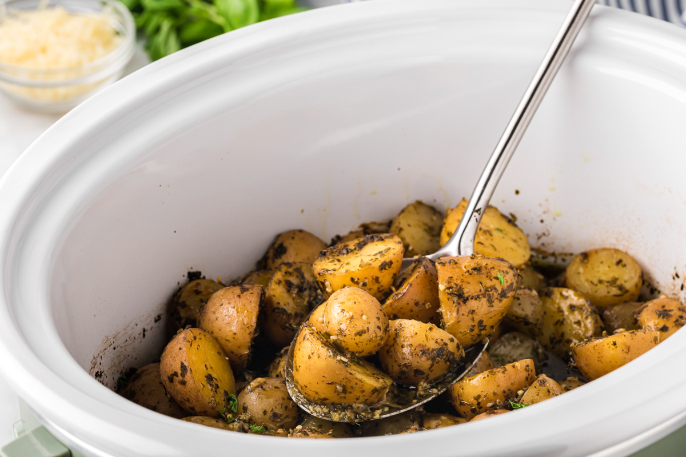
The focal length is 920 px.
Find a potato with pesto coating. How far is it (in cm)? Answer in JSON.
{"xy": [474, 295], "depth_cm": 41.8}
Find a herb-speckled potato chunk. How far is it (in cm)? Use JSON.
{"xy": [334, 373], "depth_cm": 38.5}
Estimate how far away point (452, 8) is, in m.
0.496
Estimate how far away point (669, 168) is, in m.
0.470
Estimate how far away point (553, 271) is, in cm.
52.7
